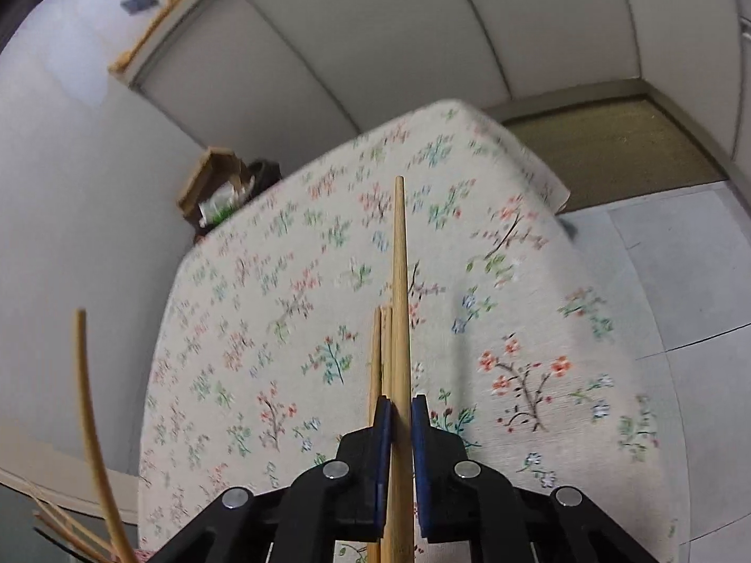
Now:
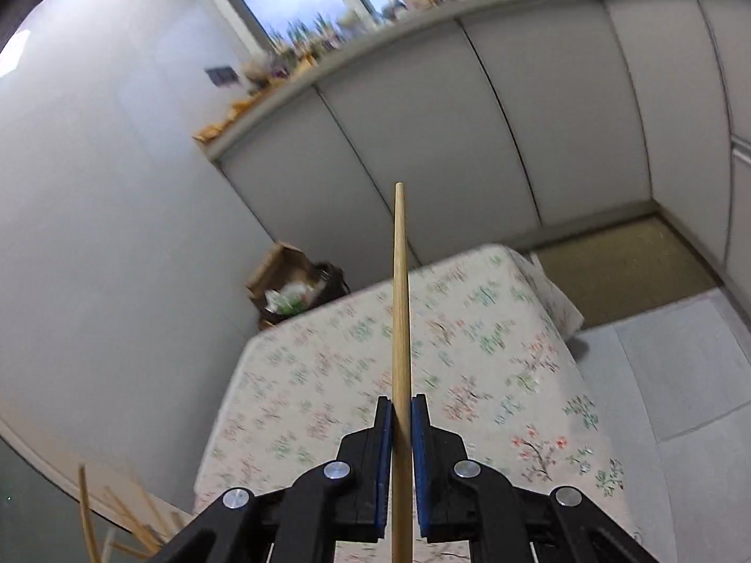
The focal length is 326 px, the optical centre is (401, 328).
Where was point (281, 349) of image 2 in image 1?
[205, 264]
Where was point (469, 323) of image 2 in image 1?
[411, 190]
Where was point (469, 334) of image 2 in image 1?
[412, 203]
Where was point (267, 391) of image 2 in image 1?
[190, 317]
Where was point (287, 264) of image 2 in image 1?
[219, 171]
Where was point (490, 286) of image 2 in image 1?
[440, 143]
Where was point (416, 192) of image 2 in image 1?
[358, 68]
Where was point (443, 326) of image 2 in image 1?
[377, 199]
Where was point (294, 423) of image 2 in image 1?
[213, 351]
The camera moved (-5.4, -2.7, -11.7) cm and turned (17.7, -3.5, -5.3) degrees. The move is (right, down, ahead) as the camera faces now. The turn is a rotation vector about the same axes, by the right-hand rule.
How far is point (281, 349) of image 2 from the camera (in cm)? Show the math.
Match in image 1: (205, 264)
Lens distortion: too large to triangulate
Estimated depth ≈ 61.2 cm
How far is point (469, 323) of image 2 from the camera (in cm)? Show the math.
Match in image 1: (411, 190)
Lens distortion: too large to triangulate
Estimated depth ≈ 42.8 cm
